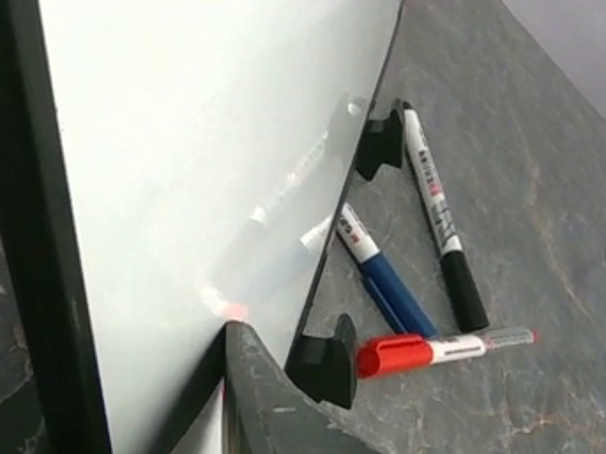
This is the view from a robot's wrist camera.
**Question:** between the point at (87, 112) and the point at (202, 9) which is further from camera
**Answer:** the point at (202, 9)

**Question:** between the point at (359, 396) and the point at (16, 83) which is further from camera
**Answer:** the point at (359, 396)

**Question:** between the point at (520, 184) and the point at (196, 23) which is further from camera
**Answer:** the point at (520, 184)

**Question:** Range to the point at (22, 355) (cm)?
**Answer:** about 19.8 cm

